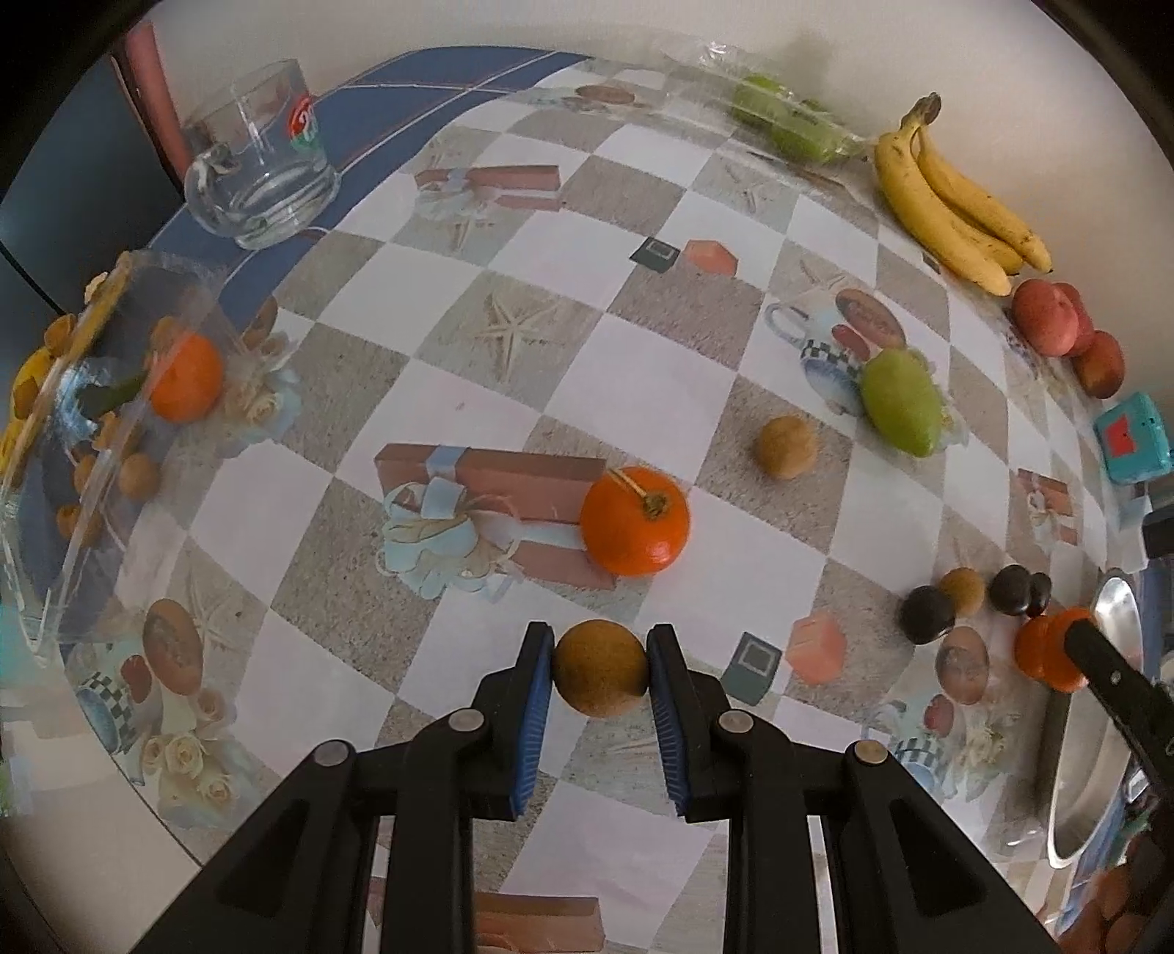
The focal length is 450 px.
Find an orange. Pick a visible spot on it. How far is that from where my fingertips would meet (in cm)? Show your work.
Where the fingertips would meet: pixel (593, 633), depth ≈ 13.1 cm
Orange: pixel (633, 518), depth ≈ 13.7 cm
Forward = object depth - fingertip depth = 13.7 - 13.1 = 0.6 cm
Right of the fingertips ≈ 1.2 cm
Down from the fingertips ≈ -3.4 cm
Straight-line distance = sqrt(forward^2 + right^2 + down^2) = sqrt(0.6^2 + 1.2^2 + (-3.4)^2) = 3.7 cm
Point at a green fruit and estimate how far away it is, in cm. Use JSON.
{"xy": [902, 402], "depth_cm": 16.4}
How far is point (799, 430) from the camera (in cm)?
16.2
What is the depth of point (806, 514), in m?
0.176
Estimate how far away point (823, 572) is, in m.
0.171
